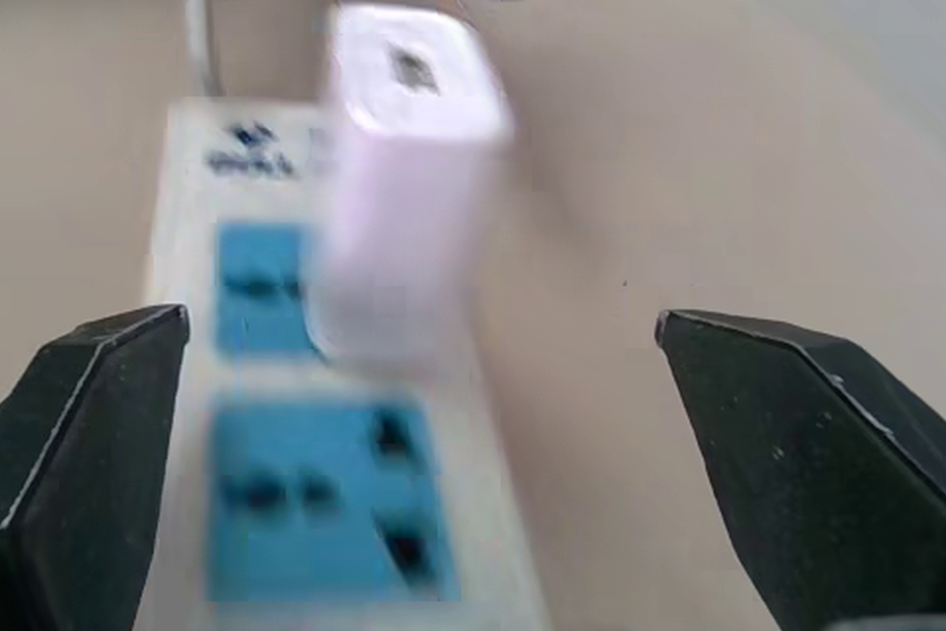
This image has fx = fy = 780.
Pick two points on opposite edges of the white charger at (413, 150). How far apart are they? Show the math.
Physical size ~ 5.8 cm
Opposite edges: (392, 363), (428, 10)
Apparent size = sqrt((428 - 392)**2 + (363 - 10)**2) = 355 px
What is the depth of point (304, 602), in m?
0.097
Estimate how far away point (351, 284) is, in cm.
11.8
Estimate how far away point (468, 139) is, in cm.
10.4
